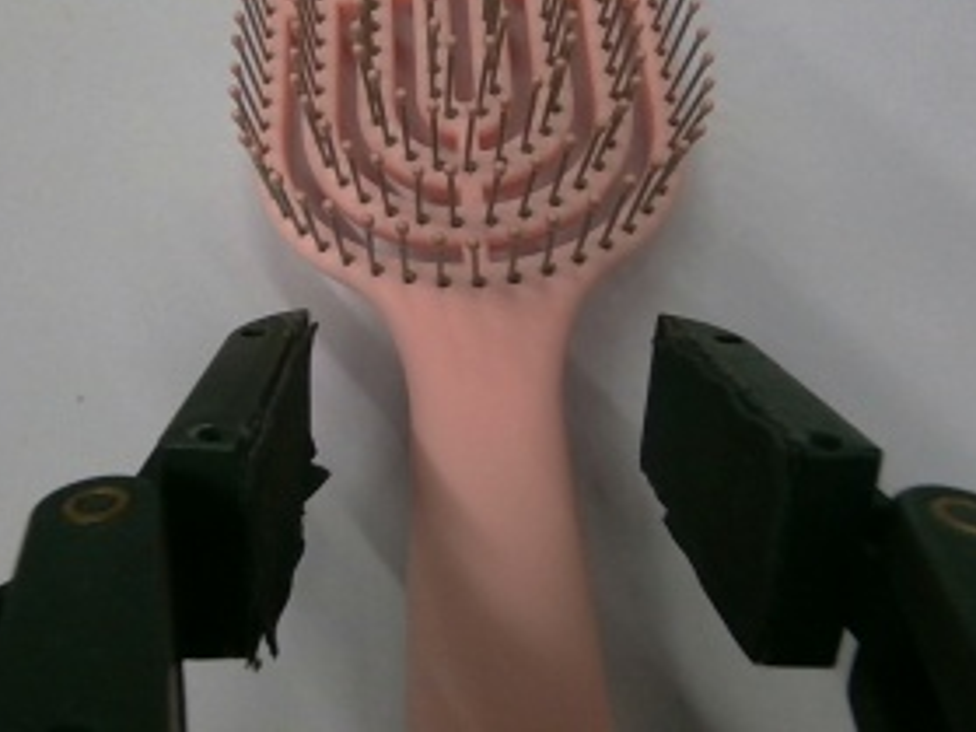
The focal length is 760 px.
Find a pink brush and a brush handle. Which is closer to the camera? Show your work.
Pink brush: at (474, 82), depth ≈ 11.9 cm
Brush handle: at (505, 639), depth ≈ 9.3 cm
Depths: 9.3 < 11.9
Closer to the camera: brush handle
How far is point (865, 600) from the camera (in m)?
0.066
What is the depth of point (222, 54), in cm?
14.0
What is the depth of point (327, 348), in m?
0.123
